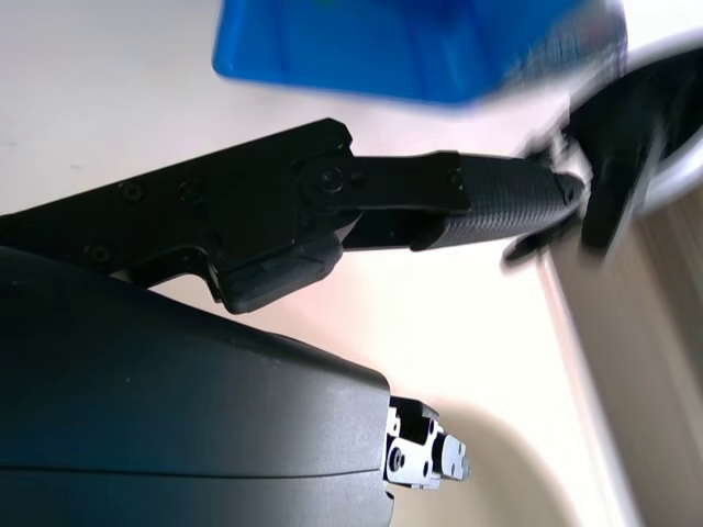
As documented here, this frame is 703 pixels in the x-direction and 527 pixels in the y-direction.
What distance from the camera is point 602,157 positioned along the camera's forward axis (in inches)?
10.48

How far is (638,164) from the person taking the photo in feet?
0.825

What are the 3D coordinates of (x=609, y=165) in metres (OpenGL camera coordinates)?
(0.151, 0.061, -0.261)

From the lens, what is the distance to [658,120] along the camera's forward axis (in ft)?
0.823

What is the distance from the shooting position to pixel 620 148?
25.8 cm

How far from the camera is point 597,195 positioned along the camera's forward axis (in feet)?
0.876

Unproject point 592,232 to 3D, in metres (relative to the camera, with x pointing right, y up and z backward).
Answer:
(0.147, 0.021, -0.271)

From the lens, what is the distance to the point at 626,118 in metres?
0.260

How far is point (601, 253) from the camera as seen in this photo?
269 millimetres

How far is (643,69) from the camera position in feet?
0.866

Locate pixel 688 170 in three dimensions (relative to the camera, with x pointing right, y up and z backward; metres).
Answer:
(0.211, 0.061, -0.275)

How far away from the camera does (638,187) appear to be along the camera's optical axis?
0.838 ft
